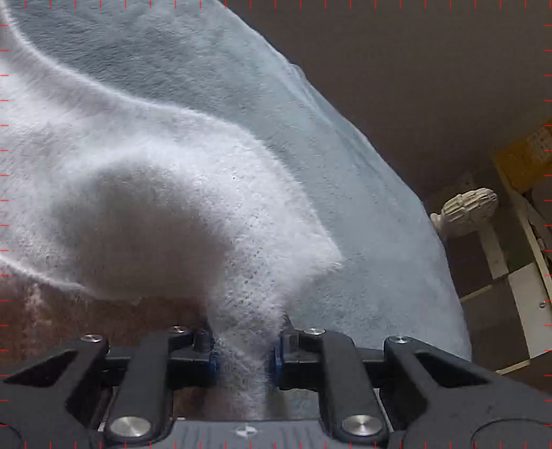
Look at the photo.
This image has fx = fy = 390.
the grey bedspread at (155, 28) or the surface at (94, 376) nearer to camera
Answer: The surface at (94, 376).
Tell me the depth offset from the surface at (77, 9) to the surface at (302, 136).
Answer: 18.0 centimetres.
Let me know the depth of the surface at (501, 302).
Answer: 101.7 centimetres.
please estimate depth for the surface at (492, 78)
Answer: 112.5 centimetres.
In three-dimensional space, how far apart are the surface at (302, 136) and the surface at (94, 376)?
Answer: 39.0 centimetres.
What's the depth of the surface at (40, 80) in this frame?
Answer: 16.8 centimetres.
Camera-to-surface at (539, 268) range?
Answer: 94.8 centimetres.
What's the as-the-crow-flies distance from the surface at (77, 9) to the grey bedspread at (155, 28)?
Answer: 8.2 centimetres.
